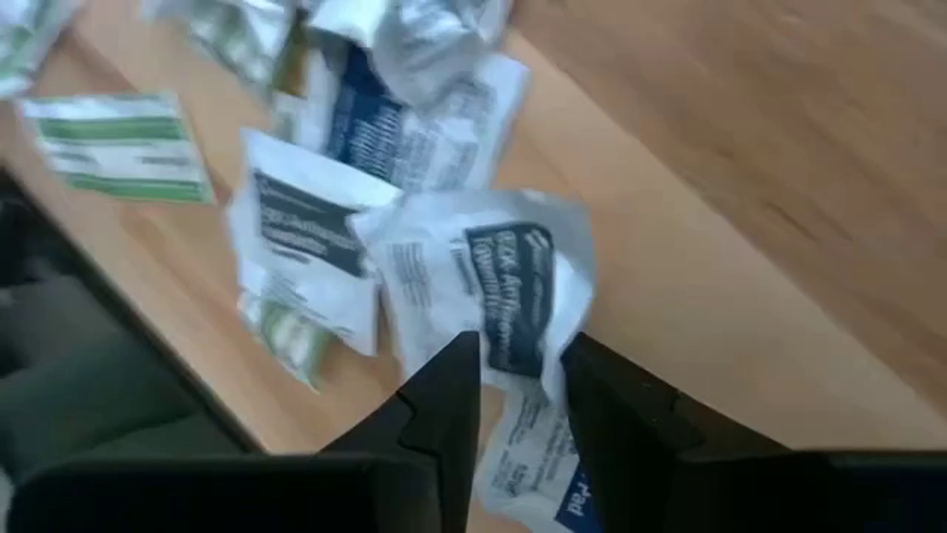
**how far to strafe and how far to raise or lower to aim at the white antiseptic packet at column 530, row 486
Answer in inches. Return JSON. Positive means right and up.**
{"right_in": 0.0, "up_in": -1.4}

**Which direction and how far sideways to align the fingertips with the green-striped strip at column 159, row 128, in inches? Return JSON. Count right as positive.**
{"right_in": -4.3}

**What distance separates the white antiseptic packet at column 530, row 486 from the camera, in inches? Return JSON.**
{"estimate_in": 4.6}

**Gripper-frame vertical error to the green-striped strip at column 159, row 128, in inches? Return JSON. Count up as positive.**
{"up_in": 1.8}

